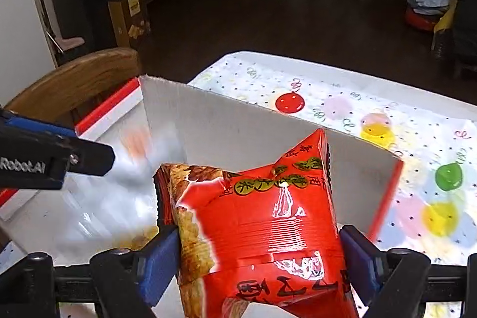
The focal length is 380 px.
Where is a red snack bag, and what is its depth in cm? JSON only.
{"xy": [259, 236], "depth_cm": 11.4}
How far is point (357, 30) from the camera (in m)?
2.26
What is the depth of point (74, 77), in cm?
56.4
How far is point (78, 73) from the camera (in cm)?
56.9
